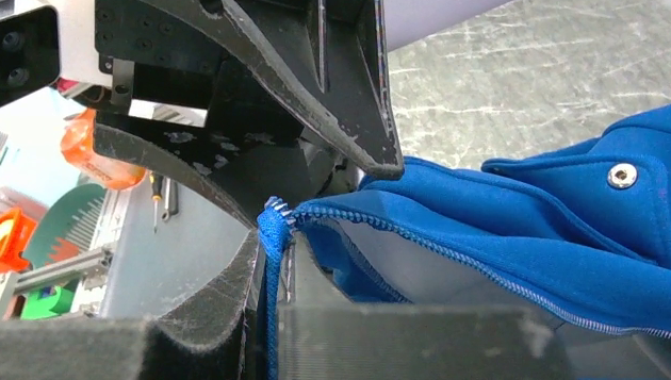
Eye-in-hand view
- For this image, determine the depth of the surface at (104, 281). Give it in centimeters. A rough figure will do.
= 80
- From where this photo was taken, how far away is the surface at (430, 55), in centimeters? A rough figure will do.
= 71
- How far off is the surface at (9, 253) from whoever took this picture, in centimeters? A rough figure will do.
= 204
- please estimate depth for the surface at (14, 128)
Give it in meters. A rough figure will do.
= 2.33
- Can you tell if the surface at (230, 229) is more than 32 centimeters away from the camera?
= yep
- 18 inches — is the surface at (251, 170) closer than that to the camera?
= yep
